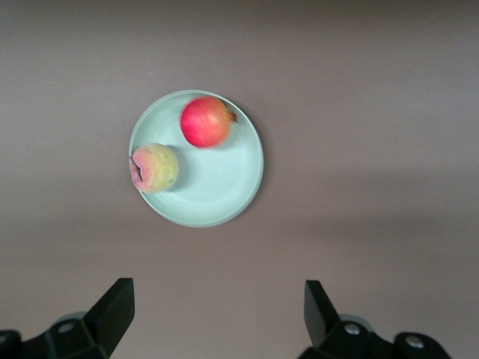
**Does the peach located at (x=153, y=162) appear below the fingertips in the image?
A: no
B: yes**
A

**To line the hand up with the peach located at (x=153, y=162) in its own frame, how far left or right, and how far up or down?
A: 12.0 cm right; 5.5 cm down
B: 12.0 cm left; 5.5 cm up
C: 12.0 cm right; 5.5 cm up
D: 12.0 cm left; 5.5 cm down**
B

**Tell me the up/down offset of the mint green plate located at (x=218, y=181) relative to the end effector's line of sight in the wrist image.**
1.9 cm up

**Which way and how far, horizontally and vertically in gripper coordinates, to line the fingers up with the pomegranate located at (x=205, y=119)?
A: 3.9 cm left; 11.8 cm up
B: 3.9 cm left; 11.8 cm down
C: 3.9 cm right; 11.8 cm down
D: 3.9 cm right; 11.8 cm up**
A

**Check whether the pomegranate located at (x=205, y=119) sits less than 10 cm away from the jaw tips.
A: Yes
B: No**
B

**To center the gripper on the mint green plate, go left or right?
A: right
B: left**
B

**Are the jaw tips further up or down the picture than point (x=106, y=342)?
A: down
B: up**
B

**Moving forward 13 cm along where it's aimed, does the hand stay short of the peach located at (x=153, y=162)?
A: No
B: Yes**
B

